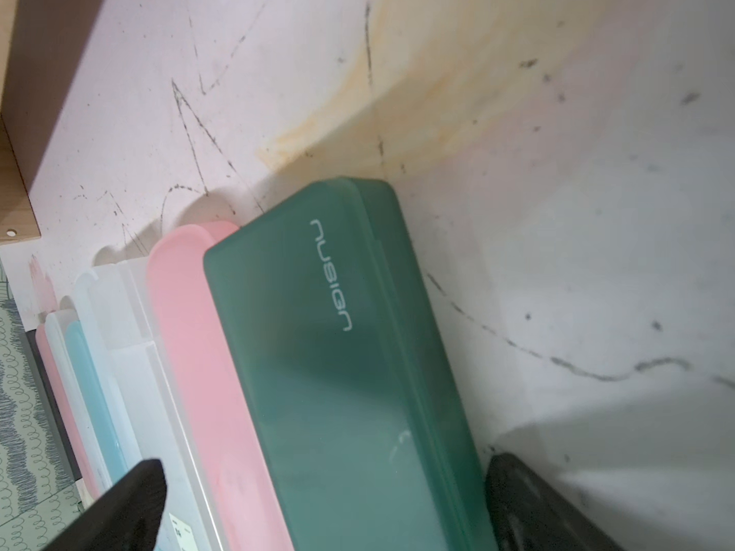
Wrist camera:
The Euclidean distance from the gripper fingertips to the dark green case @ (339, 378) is 0.03 m.
